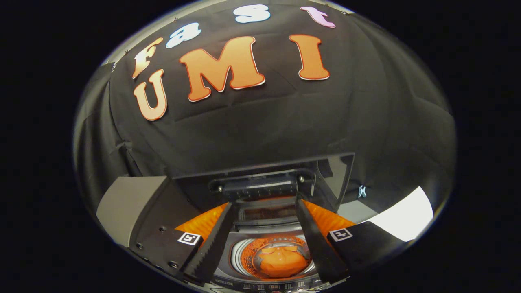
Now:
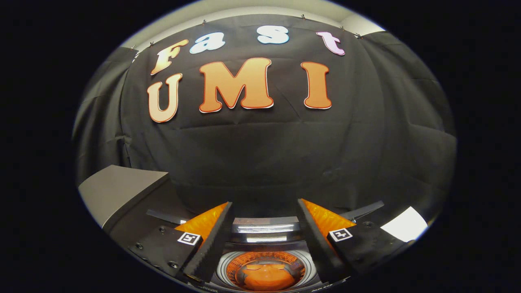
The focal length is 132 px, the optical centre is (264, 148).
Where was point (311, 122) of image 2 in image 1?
[309, 94]
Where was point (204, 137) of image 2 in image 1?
[201, 125]
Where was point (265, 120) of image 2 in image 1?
[260, 97]
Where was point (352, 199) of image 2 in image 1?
[362, 172]
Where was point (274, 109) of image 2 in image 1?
[267, 85]
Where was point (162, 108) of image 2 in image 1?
[152, 106]
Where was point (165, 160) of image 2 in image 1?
[169, 155]
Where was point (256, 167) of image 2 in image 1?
[259, 146]
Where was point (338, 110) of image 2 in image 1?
[338, 80]
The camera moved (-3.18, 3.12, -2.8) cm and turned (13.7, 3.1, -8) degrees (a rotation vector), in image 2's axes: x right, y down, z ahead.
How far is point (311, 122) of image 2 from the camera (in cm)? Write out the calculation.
Match in image 1: (309, 94)
Lens distortion: too large to triangulate
Depth by eye ≈ 68.5 cm
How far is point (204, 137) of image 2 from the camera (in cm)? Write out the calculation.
Match in image 1: (201, 125)
Lens distortion: too large to triangulate
Depth by eye ≈ 66.5 cm
